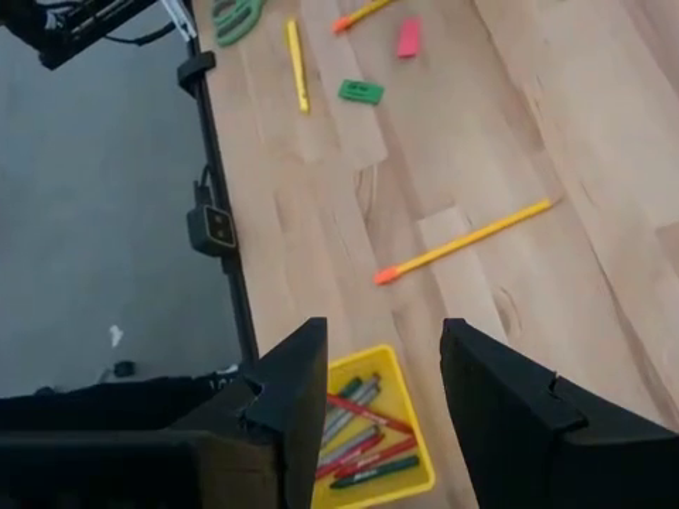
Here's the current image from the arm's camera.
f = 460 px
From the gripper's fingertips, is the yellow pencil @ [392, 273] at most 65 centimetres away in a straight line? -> Yes
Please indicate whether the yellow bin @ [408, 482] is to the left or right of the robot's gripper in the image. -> right
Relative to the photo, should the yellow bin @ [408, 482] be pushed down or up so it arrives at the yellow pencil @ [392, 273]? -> up
